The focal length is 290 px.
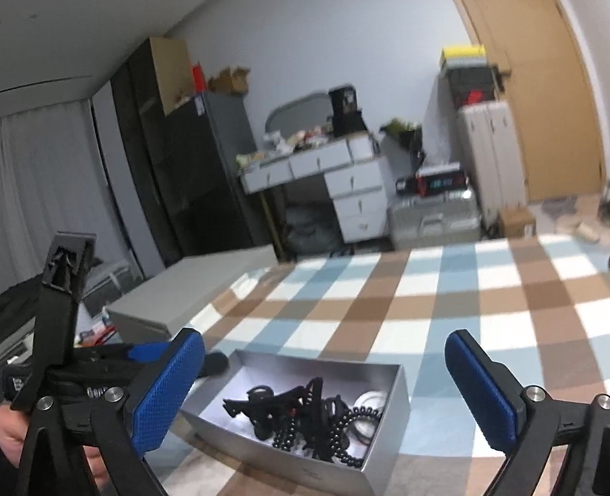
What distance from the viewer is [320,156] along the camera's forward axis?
167.7cm

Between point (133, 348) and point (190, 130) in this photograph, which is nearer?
point (133, 348)

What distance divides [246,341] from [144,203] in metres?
2.72

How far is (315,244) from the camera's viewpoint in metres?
2.01

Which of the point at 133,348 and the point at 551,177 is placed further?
the point at 551,177

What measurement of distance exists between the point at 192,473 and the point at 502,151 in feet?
5.54

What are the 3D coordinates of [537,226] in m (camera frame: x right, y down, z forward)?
(1.347, -0.124, 1.288)

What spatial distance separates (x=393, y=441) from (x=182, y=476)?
207 mm

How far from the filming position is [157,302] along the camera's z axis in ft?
1.94

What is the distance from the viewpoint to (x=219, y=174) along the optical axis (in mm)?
2001

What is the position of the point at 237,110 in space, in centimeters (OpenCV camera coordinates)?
(-57.3, -112.4, 214.8)

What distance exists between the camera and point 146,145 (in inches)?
90.83

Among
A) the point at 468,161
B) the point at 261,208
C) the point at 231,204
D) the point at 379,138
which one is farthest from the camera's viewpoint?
the point at 261,208

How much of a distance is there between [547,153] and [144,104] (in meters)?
3.36

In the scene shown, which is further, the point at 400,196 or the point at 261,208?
the point at 261,208

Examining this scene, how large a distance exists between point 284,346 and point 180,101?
2457 millimetres

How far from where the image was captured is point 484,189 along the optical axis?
4.332ft

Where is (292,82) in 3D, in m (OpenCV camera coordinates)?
(-0.121, -1.299, 2.011)

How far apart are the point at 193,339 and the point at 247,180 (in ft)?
6.47

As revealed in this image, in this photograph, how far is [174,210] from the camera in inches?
95.79

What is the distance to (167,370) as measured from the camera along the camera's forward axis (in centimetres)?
8.1

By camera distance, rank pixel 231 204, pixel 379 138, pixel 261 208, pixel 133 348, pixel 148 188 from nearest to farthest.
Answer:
pixel 133 348 → pixel 379 138 → pixel 231 204 → pixel 261 208 → pixel 148 188

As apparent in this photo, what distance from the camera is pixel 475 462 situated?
141 mm
